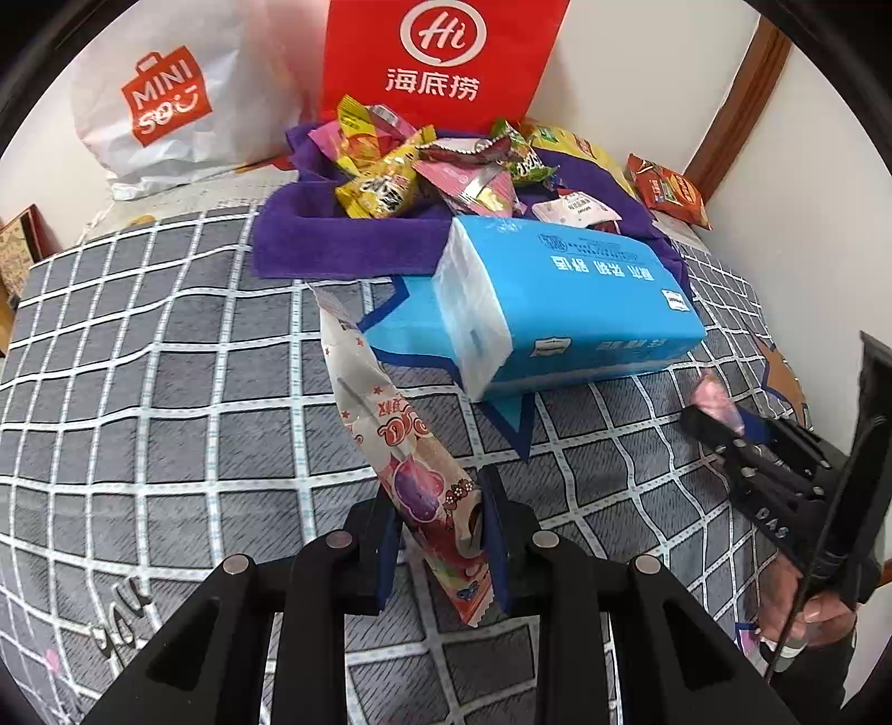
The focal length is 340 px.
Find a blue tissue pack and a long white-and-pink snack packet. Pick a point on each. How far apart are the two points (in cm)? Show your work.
Blue tissue pack: pixel (563, 296), depth ≈ 14.3 cm
Long white-and-pink snack packet: pixel (391, 430), depth ≈ 10.0 cm
Gap in the image plane ≈ 8.8 cm
Depth gap = 14.3 - 10.0 = 4.3 cm
Distance = sqrt(gap in the image plane^2 + depth gap^2) = sqrt(8.8^2 + 4.3^2) = 9.8 cm
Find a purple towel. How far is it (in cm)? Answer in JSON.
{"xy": [335, 246], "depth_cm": 17.7}
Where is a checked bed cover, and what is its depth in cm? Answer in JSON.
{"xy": [168, 363], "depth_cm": 14.2}
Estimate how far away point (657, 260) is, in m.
0.190
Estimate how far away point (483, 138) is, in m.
0.302
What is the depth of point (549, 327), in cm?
13.3
